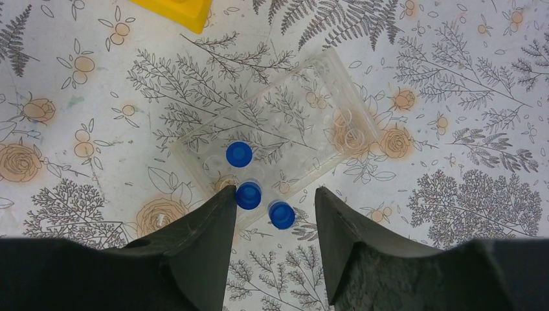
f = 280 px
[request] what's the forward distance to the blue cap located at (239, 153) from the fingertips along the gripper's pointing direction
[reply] 6 millimeters
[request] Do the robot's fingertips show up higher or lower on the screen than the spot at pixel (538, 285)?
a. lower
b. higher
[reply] b
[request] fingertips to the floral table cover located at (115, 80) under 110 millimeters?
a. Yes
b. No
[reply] b
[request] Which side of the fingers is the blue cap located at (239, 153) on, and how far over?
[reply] 17 millimeters left
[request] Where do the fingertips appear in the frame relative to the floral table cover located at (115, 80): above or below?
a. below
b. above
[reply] a
